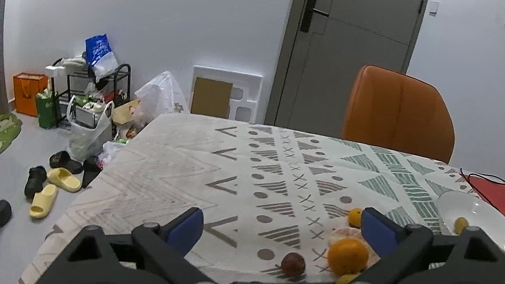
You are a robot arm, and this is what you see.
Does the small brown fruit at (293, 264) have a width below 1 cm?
No.

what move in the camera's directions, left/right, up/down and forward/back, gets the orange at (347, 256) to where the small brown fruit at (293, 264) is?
5.6 cm left / 0.4 cm down / 0.6 cm back.

